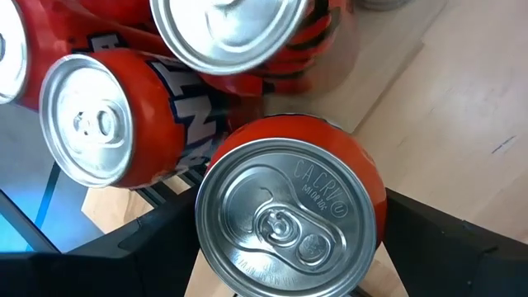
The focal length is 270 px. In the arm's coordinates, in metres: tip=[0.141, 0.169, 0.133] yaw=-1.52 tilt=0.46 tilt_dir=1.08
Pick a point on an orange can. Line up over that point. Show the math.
Orange can: pixel (138, 122)
Going straight down, the gripper lands at: (291, 197)
Gap right in the image ≈ -0.054 m
Gap up in the image ≈ 0.031 m
Image right, in the arm's axes = (cos(yaw), sin(yaw)) = (cos(-1.52), sin(-1.52)) = (0.051, -0.999)
Image up, in the arm's axes = (-sin(yaw), cos(yaw)) = (0.999, 0.051)
Move = gap right × image right + gap up × image up = -0.054 × (0.051, -0.999) + 0.031 × (0.999, 0.051) = (0.028, 0.056) m
New position = tip + move = (0.141, 0.169) + (0.028, 0.056) = (0.169, 0.225) m
Length of the move = √(0.028² + 0.056²) = 0.063 m
Lined up before moving (within 0.02 m)? 0.063 ≥ 0.02, so no
